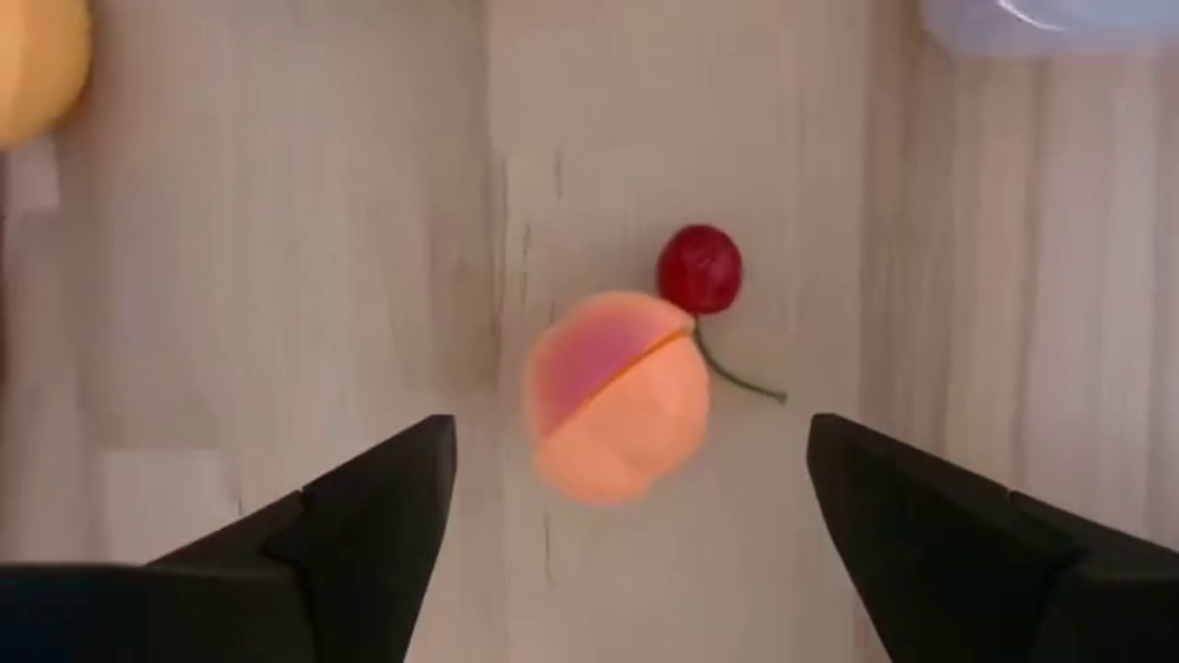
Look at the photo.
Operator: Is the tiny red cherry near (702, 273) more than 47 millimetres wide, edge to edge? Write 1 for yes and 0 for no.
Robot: 0
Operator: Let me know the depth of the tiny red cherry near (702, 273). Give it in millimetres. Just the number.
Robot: 166
